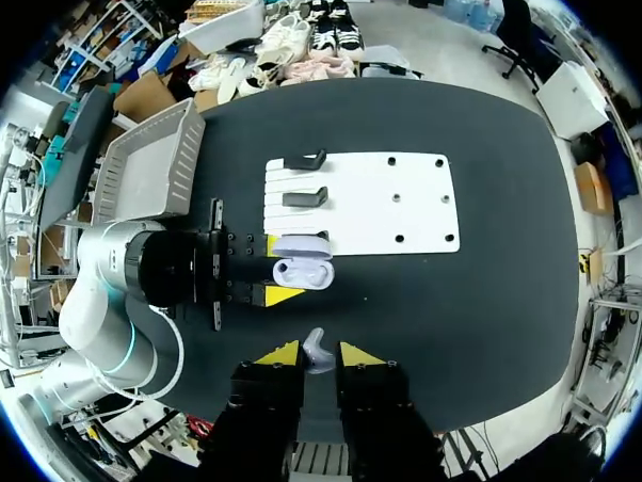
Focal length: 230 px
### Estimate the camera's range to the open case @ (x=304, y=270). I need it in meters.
It's roughly 0.180 meters from the lens.

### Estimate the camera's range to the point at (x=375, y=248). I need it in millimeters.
Somewhere near 315 millimeters.

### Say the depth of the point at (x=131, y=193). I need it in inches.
Approximately 16.7 inches.

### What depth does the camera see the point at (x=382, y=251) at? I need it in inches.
Close to 12.3 inches.

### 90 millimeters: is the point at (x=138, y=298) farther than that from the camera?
Yep

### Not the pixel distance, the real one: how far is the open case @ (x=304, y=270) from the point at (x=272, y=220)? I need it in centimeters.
That's roughly 18.2 centimeters.

